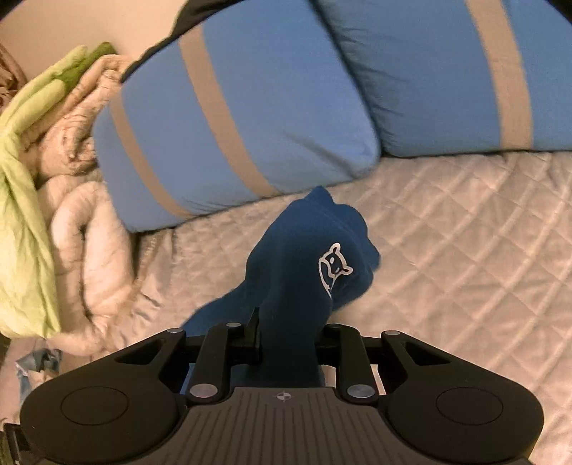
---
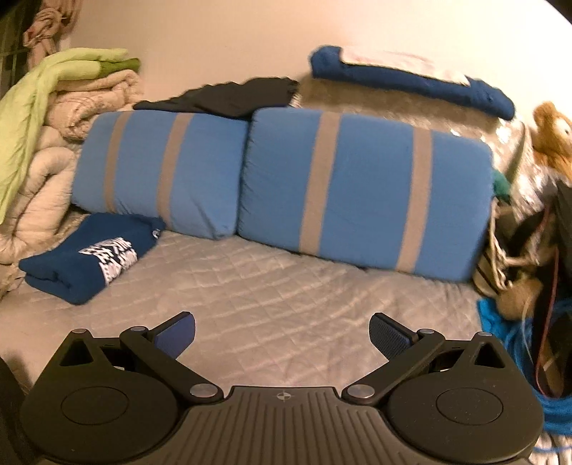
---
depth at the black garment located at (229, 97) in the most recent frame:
60.7 centimetres
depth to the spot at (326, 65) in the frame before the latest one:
27.0 centimetres
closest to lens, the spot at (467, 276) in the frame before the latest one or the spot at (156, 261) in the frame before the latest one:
The spot at (467, 276) in the frame before the latest one
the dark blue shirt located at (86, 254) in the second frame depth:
42.4 centimetres
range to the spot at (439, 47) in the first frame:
18.4 centimetres
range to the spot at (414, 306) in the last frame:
44.8 centimetres
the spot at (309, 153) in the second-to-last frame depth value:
34.3 centimetres
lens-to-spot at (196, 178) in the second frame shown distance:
60.2 centimetres
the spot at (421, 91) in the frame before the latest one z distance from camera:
23.3 centimetres
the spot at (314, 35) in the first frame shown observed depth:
25.3 centimetres
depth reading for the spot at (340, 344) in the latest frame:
39.8 centimetres
